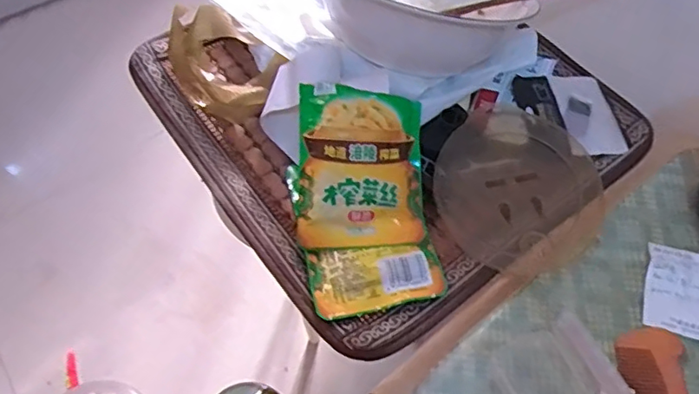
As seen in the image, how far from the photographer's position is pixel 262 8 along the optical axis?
1.999ft

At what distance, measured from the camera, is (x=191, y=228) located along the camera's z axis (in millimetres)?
1065

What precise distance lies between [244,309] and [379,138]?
554 mm

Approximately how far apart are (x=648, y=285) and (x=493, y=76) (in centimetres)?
23.5

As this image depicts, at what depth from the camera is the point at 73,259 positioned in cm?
106.1

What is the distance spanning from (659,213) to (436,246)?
20.9cm

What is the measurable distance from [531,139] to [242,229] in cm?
27.4

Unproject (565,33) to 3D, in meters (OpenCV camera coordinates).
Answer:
(0.239, -0.180, 0.629)

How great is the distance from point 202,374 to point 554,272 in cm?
61.6

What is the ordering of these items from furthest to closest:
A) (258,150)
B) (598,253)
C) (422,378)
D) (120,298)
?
(120,298) → (258,150) → (598,253) → (422,378)

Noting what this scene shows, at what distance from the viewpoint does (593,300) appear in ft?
1.54

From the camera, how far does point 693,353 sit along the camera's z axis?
44.3cm

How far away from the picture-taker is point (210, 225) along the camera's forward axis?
3.465 feet

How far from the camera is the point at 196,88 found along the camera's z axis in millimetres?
554

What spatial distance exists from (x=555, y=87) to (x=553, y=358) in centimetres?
26.3

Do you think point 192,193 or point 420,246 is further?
point 192,193

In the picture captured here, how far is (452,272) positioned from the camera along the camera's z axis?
473 millimetres

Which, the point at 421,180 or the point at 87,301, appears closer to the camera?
the point at 421,180

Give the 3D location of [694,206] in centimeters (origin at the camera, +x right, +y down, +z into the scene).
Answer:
(31.0, 0.9, 51.0)

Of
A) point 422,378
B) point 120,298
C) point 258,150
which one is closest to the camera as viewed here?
point 422,378

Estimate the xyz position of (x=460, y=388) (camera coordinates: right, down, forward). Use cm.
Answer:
(8.4, 14.5, 43.3)

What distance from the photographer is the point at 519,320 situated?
46.2cm

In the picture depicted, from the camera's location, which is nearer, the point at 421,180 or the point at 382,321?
the point at 382,321
